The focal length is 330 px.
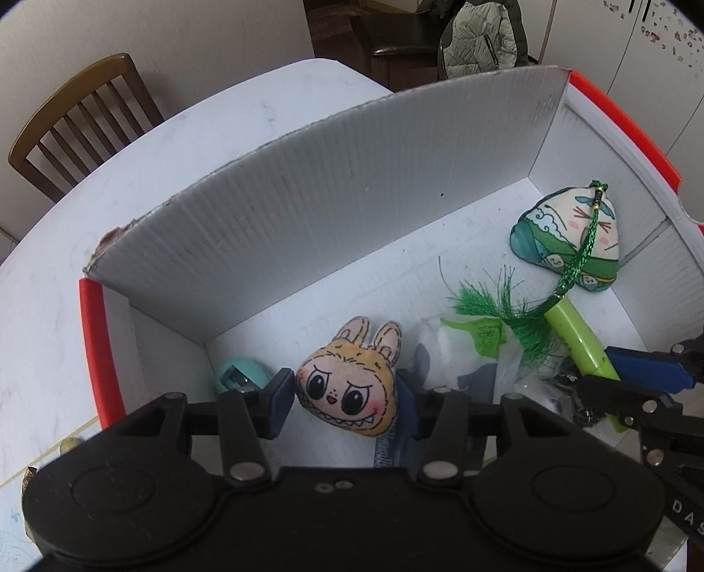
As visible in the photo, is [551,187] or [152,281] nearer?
[152,281]

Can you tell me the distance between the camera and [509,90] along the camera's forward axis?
0.130m

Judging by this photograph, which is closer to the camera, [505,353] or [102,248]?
[102,248]

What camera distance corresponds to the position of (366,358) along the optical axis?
5.88 inches

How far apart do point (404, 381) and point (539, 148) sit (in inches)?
7.56

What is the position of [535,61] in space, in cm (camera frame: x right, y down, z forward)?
(101.7, -128.3, 118.3)

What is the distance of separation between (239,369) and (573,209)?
0.212m

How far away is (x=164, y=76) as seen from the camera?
2.307ft

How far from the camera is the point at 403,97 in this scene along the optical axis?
11.5 centimetres

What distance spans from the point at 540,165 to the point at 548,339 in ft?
0.424

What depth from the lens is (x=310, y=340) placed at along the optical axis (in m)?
0.194

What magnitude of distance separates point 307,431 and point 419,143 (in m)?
0.163

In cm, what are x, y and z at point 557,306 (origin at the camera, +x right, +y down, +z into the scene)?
(10.7, 0.3, 14.2)

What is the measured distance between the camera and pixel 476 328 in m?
0.138

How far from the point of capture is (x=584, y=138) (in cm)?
14.5

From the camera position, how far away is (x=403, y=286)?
0.199 metres

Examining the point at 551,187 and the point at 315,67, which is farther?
the point at 315,67

